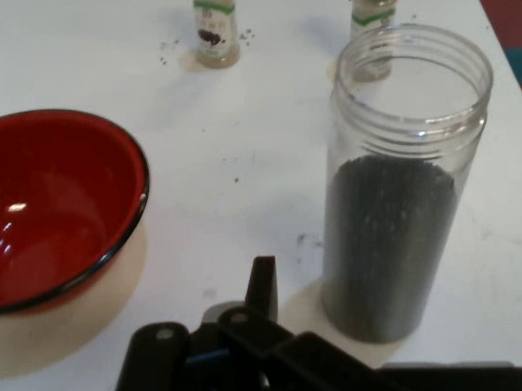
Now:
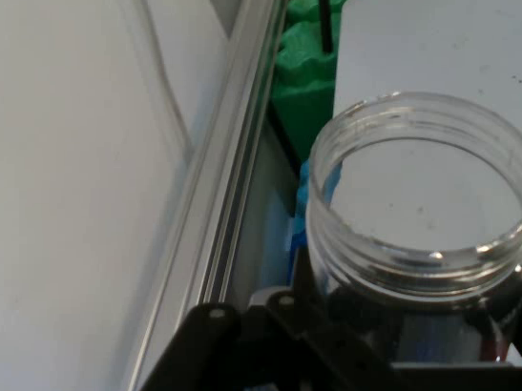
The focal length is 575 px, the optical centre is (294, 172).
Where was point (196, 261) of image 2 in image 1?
out of view
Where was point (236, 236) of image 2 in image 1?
out of view
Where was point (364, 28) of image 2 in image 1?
out of view
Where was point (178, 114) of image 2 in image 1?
out of view
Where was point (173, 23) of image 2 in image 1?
out of view
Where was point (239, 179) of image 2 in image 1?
out of view
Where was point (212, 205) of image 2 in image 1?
out of view
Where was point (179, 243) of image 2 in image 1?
out of view
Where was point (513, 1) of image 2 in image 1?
out of view
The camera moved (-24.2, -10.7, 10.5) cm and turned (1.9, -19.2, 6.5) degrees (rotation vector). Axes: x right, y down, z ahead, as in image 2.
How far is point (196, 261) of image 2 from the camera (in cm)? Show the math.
Same point in image 1: out of view, so can't triangulate
Depth by eye ~ 59.0 cm
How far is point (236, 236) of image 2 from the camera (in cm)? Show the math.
Same point in image 1: out of view, so can't triangulate
Depth by eye ~ 64.8 cm
